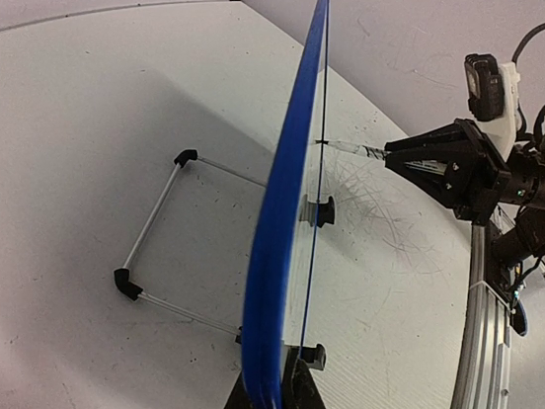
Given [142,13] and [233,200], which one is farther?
[142,13]

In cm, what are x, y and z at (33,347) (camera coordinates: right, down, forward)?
(-15.5, 9.3, 16.6)

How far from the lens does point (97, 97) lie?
315 millimetres

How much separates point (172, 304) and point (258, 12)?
0.733 metres

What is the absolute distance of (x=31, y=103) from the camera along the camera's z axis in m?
0.267

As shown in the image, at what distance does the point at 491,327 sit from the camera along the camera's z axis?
39.7cm

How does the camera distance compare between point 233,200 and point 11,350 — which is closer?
point 11,350

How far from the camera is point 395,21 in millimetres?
590

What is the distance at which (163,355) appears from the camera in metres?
0.210

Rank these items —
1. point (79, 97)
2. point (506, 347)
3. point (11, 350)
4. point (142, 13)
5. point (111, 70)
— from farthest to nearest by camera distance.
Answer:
point (142, 13)
point (506, 347)
point (111, 70)
point (79, 97)
point (11, 350)

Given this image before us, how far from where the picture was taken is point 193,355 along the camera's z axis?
220 mm

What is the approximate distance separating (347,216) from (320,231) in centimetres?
5.4

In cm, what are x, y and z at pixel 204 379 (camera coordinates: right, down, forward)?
(-4.8, 12.4, 21.3)

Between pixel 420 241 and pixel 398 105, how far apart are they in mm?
353

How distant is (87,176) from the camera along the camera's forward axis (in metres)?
0.260

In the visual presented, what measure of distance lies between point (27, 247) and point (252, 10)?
0.693 m

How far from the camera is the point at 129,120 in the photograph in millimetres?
319
